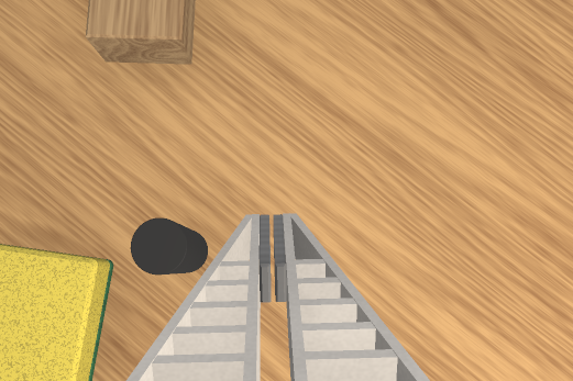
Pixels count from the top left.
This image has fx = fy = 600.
the sponge at pixel (19, 335) from gripper fingertips ... 7.2 in
left or right from the fingertips to the cylinder ... Left
axial distance tip to the cylinder ... 3.1 in
fingers-to-cylinder vertical offset, gripper frame ... Down 1.9 in
left or right from the fingertips to point (389, 118) ... Right
depth of point (466, 108) ... 12.6 in
